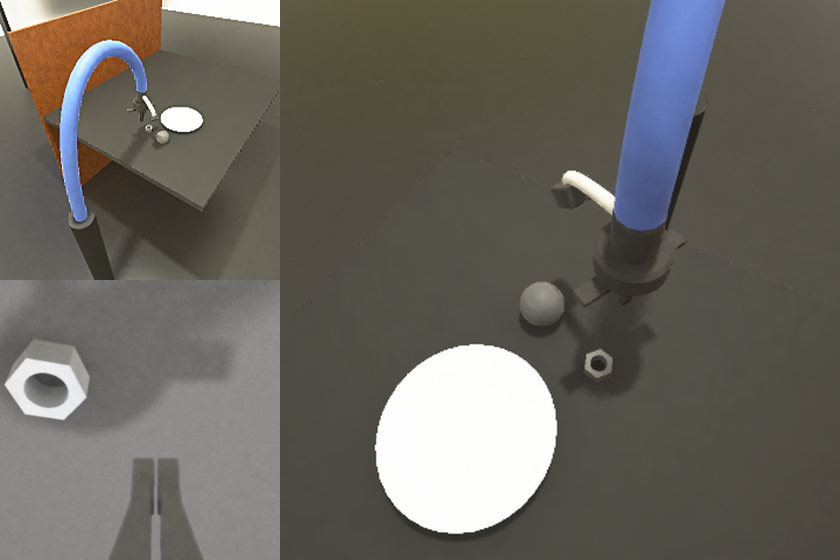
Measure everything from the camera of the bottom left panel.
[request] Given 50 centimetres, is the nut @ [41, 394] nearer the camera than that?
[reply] yes
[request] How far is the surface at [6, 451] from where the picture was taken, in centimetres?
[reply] 23.9 centimetres
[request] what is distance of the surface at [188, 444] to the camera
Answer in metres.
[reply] 0.236 metres
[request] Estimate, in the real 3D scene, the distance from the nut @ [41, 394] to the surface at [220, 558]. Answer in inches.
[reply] 8.1 inches
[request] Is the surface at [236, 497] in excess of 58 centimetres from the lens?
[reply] no
